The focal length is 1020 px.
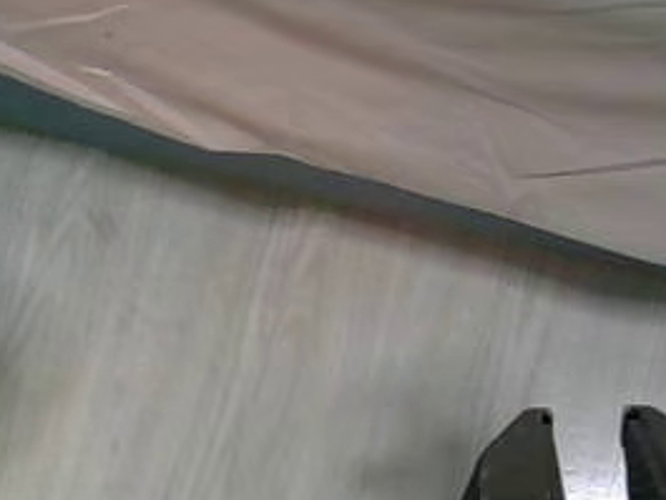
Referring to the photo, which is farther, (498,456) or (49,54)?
(49,54)

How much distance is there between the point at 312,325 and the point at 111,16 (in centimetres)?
31.4

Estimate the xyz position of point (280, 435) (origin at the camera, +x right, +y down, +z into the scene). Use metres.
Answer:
(-0.035, 0.129, 0.720)

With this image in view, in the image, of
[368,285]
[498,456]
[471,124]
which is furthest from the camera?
[368,285]

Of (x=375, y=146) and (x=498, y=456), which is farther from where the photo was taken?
(x=375, y=146)

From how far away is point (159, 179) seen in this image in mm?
787

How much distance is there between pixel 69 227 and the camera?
791 mm

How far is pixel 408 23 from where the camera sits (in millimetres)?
407

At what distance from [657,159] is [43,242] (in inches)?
19.81

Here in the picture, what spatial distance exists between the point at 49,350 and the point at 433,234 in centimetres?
28.7

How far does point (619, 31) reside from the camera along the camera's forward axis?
36.5 cm

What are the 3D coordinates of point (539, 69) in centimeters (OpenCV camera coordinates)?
(8.1, -7.1, 40.3)

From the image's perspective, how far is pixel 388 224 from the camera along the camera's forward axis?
0.742 metres

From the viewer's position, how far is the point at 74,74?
517mm

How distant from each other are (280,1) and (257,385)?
36.6 cm

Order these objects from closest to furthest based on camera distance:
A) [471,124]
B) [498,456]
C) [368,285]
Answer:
[498,456] < [471,124] < [368,285]

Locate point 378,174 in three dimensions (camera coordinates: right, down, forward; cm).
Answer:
(2.3, -3.7, 51.1)

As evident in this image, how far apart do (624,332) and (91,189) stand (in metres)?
0.400

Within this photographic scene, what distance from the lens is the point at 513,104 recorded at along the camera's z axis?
431 mm

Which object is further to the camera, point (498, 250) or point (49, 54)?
point (498, 250)

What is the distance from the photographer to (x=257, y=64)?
468mm

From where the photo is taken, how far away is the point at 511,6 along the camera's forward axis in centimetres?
37.5

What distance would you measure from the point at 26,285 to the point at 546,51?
1.664ft
